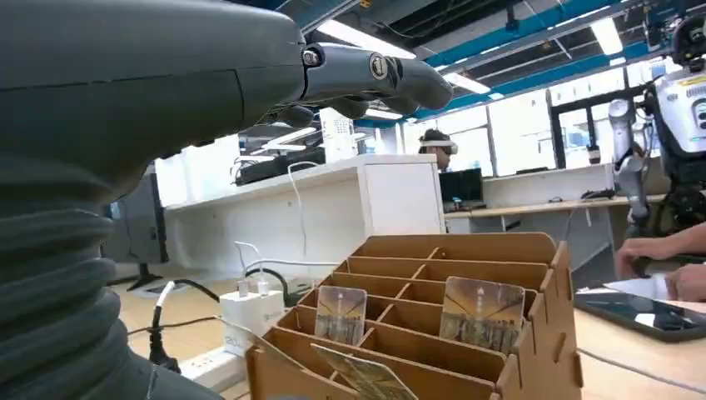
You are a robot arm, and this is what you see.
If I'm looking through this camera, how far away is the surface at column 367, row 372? 17.4 cm
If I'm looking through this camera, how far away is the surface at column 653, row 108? 148.7 cm
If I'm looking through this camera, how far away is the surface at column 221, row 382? 38.8 cm
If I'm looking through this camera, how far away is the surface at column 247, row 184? 80.4 cm
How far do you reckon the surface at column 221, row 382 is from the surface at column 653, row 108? 186.9 cm
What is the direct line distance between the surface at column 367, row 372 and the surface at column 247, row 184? 69.1 cm
